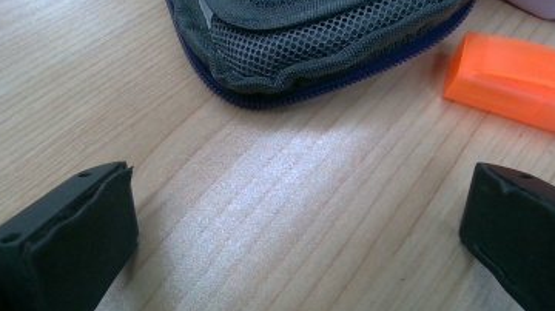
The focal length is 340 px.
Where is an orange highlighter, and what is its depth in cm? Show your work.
Pixel: (532, 83)
Edges: (520, 122), (543, 44)
Apparent size = √((543 − 520)² + (122 − 44)²) = 81 px
Real size ≈ 2.5 cm
Depth = focal length × real size / apparent size = 340 × 2.5 / 81 = 10.5 cm
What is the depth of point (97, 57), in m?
0.121
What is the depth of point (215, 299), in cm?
9.0
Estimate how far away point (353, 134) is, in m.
0.110
